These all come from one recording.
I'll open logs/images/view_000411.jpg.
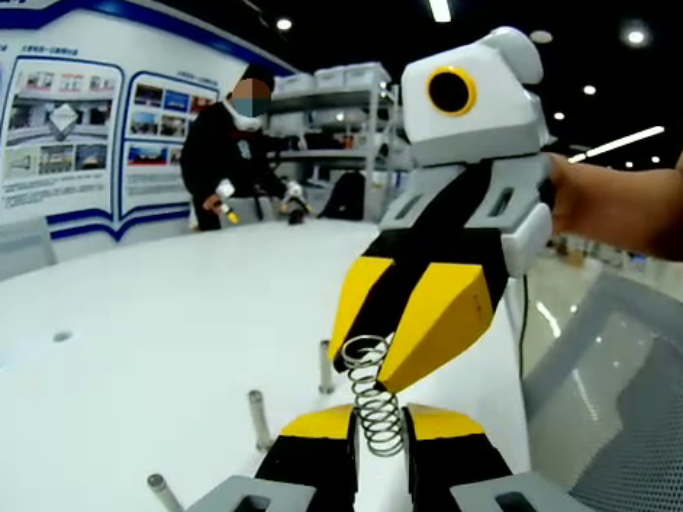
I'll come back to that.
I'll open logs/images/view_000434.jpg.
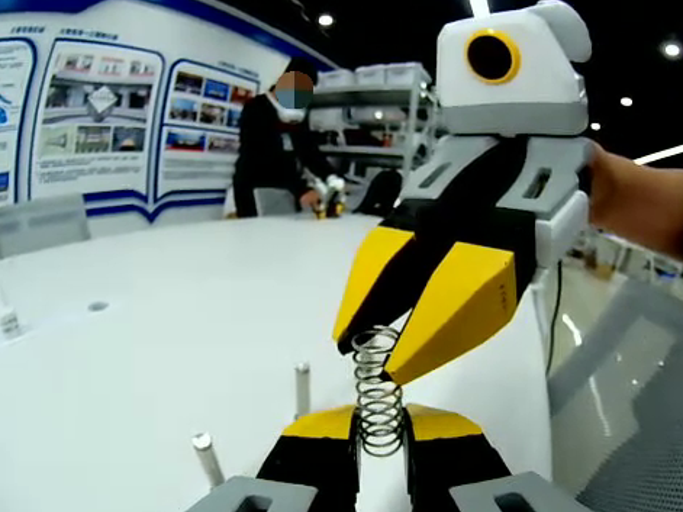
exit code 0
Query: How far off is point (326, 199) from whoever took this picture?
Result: about 151.2 cm
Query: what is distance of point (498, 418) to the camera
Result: about 24.2 cm
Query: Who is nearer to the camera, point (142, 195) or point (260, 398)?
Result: point (260, 398)
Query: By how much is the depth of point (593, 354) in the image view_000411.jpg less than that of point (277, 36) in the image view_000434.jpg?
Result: 227.5 cm
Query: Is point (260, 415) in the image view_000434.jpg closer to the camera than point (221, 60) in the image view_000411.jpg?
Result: yes
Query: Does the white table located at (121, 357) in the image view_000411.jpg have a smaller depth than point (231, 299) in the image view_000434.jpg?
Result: yes
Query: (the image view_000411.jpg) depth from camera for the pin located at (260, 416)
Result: about 20.3 cm
